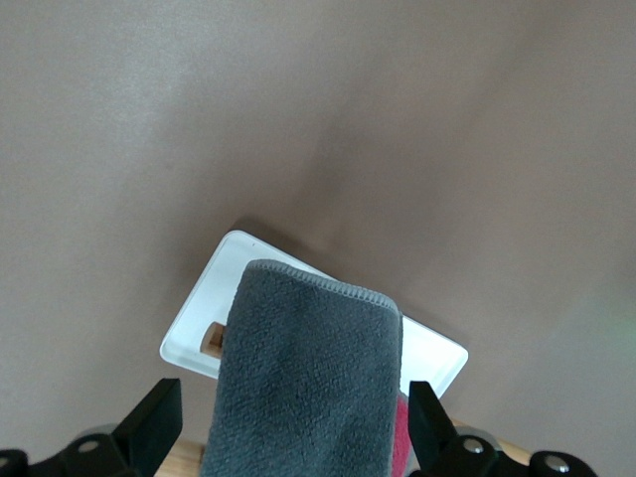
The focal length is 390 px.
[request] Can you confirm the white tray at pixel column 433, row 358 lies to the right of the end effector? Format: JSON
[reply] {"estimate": true}
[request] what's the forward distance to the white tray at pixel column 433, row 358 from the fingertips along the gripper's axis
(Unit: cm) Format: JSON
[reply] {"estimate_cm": 16.7}
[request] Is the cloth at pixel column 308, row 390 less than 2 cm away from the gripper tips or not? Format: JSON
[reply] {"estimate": true}
